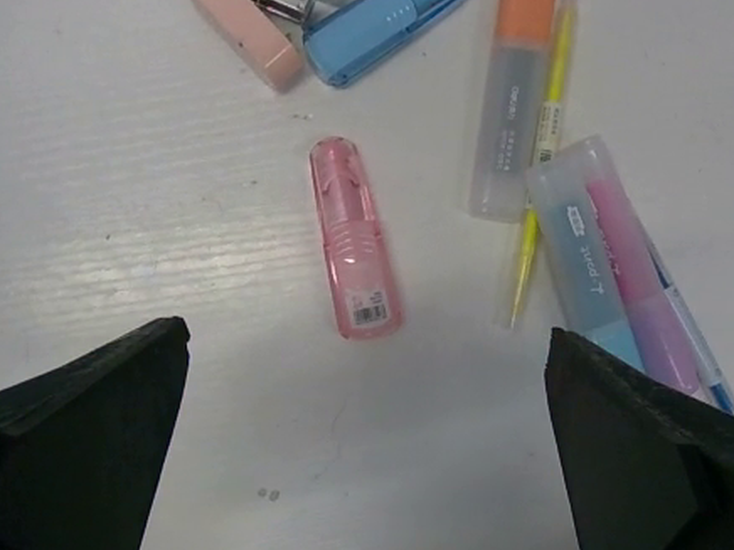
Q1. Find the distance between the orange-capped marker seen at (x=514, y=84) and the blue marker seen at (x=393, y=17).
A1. Just about 58 millimeters.

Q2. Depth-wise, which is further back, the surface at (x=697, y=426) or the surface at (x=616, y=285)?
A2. That's the surface at (x=616, y=285).

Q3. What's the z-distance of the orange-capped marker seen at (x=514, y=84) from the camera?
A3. I'd estimate 275 millimeters.

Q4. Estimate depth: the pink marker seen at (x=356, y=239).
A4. Depth: 271 millimeters.

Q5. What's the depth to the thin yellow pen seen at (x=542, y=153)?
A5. That's 288 millimeters.

